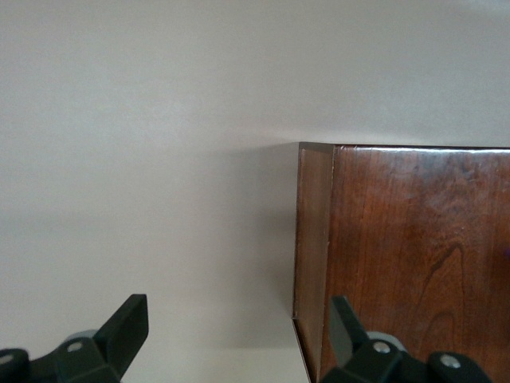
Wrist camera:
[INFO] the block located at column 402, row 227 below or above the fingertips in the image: above
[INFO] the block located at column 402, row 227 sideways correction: 18 cm to the right
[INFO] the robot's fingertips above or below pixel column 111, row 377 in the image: above
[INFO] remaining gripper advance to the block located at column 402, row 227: 19 cm
